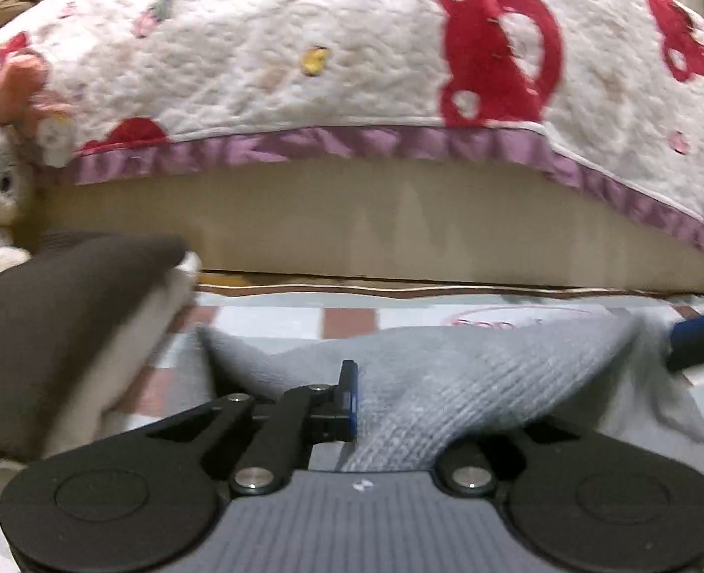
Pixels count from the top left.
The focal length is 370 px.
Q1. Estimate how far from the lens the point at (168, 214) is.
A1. about 0.520 m

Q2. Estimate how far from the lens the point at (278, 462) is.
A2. about 0.067 m

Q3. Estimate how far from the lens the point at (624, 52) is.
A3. about 0.357 m

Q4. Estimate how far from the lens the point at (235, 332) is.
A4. about 0.430 m

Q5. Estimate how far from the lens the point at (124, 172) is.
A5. about 0.472 m

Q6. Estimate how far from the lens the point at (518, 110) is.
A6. about 0.386 m

